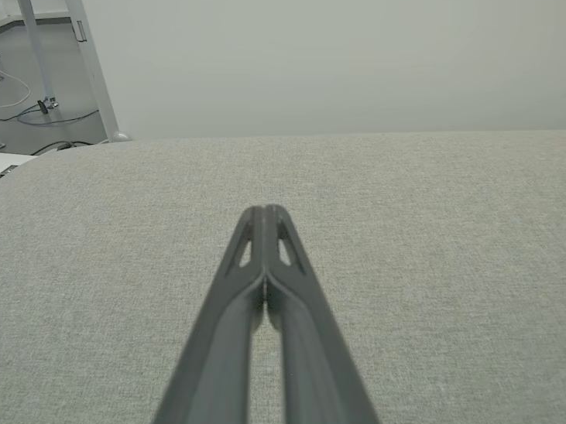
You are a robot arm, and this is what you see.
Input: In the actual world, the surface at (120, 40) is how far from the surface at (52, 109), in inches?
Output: 43.5 inches
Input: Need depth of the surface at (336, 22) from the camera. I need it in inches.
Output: 23.1 inches
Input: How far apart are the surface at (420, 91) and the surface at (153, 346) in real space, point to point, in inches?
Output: 23.8 inches
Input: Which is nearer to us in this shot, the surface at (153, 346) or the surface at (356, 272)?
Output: The surface at (153, 346)
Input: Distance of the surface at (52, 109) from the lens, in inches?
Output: 57.8 inches
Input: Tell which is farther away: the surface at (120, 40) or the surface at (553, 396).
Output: The surface at (120, 40)
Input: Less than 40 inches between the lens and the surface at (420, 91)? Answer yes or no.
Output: Yes
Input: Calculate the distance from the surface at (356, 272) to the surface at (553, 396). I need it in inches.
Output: 5.0 inches
